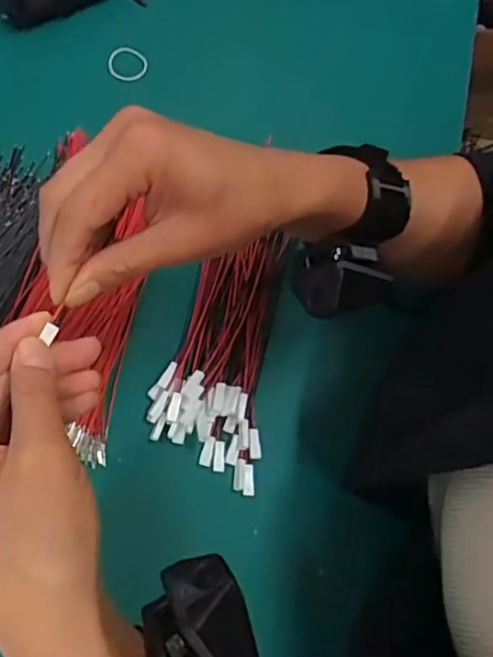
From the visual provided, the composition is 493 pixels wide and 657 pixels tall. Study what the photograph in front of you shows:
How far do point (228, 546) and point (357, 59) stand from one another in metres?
0.559

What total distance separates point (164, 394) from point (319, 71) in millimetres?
476

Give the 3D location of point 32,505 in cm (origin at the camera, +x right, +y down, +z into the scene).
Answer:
(-7.8, 6.3, 21.7)

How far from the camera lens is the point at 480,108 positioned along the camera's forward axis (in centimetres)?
142.1

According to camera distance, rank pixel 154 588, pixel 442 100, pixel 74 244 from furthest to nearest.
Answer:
1. pixel 442 100
2. pixel 154 588
3. pixel 74 244

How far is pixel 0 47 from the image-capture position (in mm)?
517

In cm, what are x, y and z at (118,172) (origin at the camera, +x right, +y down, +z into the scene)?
(-5.5, -6.7, 24.9)

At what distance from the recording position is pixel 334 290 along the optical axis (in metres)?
0.338

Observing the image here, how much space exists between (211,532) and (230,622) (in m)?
0.153

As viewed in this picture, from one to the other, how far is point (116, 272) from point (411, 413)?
6.80 inches

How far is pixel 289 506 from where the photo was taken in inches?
16.40

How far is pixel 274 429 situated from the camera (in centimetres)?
42.8

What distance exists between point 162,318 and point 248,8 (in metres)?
0.391

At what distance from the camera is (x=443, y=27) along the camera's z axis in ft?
2.259

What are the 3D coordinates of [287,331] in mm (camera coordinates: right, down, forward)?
(27, 1, 443)

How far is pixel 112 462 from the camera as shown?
410mm

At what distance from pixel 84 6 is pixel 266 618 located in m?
0.524

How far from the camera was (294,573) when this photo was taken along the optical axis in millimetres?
403

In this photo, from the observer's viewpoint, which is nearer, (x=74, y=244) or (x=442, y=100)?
(x=74, y=244)

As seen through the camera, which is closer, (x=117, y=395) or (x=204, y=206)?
(x=204, y=206)

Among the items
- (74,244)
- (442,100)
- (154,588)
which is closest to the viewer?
(74,244)

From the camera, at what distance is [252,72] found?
2.271 ft

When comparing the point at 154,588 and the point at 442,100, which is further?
the point at 442,100
